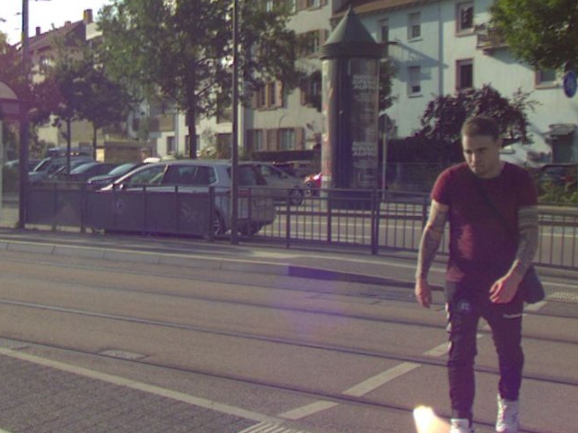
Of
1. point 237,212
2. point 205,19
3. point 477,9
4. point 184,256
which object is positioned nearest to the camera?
point 184,256

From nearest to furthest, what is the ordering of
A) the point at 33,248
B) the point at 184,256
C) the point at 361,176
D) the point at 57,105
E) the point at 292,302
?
1. the point at 292,302
2. the point at 184,256
3. the point at 33,248
4. the point at 361,176
5. the point at 57,105

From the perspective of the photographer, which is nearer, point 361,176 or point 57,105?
point 361,176

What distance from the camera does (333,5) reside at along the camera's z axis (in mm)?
56654

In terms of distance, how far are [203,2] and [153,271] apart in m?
37.2

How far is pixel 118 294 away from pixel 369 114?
52.5 feet

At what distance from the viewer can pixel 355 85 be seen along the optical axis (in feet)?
81.6

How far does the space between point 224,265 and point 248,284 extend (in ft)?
2.31

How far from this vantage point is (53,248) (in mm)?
13563

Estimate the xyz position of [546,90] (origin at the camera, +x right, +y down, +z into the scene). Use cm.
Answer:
(1164, -583, 4633)

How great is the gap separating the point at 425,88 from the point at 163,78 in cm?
1412

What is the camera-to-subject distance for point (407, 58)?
52341mm

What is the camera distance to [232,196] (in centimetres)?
1532

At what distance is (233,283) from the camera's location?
37.2 ft

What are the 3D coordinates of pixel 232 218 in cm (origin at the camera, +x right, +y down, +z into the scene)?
(-94, 4, 1528)

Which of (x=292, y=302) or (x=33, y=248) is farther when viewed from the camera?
(x=33, y=248)

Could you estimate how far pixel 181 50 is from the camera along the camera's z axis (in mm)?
49651

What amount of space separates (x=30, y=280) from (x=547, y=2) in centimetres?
2586

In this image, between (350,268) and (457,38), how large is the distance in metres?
40.1

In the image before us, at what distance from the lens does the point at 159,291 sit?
10.3 m

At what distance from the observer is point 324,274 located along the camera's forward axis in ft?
38.0

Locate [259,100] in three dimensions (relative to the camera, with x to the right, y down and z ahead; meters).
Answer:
(-2.01, -7.65, 62.59)

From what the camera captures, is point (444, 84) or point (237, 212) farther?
point (444, 84)
